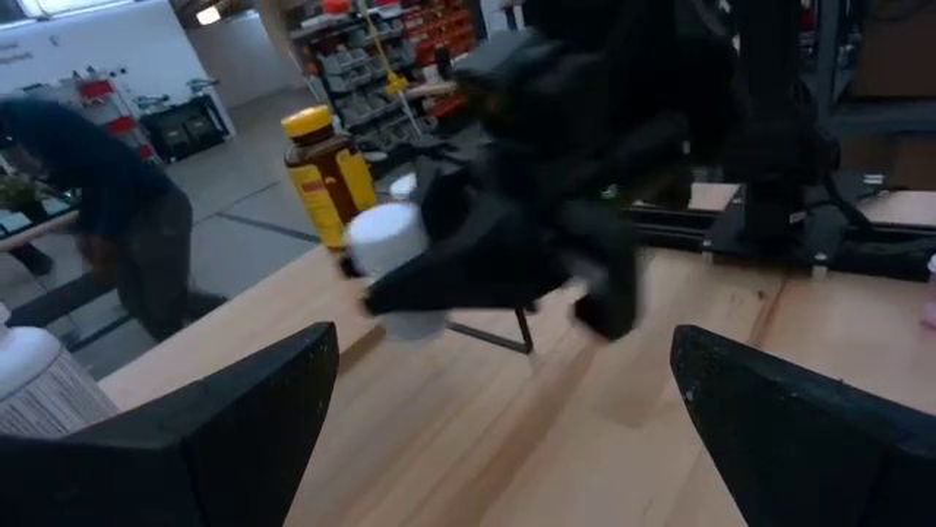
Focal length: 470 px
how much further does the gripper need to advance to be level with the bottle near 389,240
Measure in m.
0.110
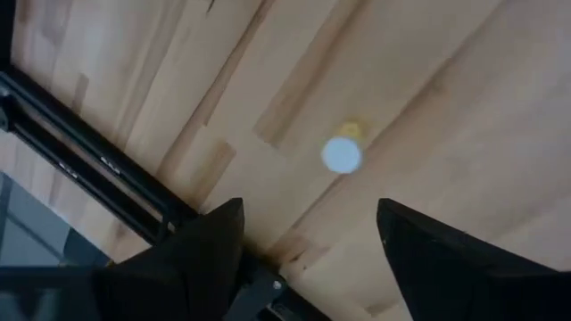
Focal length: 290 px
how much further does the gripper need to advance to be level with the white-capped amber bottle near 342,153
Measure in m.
0.095
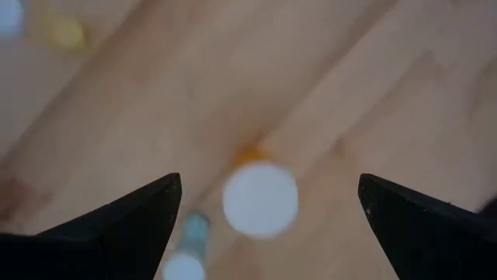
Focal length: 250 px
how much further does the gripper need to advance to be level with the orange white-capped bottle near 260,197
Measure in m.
0.038
